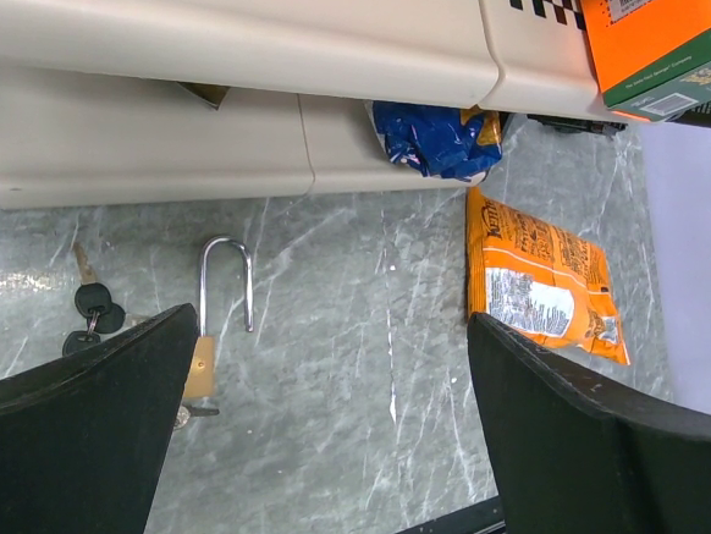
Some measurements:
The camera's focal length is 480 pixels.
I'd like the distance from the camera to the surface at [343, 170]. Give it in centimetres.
Around 43.9 cm.
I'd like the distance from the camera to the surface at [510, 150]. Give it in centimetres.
Around 63.0 cm.
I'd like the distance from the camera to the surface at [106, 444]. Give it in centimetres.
Around 9.5 cm.
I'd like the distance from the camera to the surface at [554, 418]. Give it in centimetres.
Around 8.6 cm.
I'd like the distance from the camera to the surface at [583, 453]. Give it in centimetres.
Around 7.5 cm.
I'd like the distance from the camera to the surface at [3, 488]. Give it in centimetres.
Around 6.7 cm.
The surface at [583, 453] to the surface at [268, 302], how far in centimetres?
They're about 35.2 cm apart.
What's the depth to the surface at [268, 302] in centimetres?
I'd estimate 41.0 cm.
